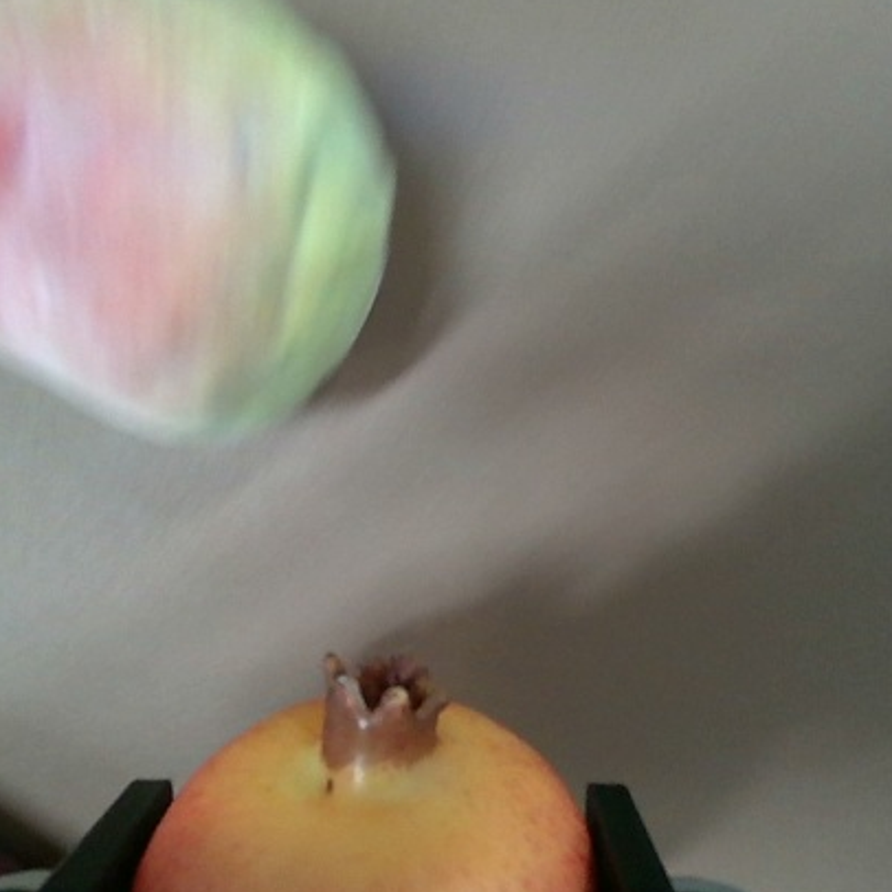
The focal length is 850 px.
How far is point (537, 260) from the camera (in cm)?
17.3
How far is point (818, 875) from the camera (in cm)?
19.3
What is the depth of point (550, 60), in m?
0.165
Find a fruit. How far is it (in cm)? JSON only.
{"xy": [370, 864], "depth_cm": 11.1}
